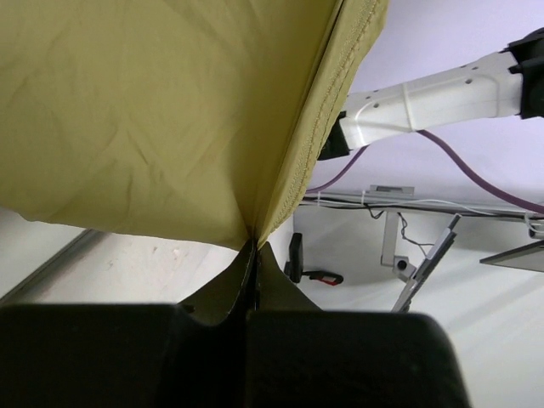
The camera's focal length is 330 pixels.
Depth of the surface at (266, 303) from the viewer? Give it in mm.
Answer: Estimated at 80 mm.
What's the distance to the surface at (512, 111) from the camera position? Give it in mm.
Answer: 362 mm.
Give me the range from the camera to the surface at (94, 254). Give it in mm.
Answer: The depth is 225 mm.
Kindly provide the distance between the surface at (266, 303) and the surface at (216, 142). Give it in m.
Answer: Best guess: 0.087 m.
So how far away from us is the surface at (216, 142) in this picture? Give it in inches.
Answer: Around 5.8 in.
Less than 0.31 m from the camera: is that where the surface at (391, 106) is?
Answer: No.
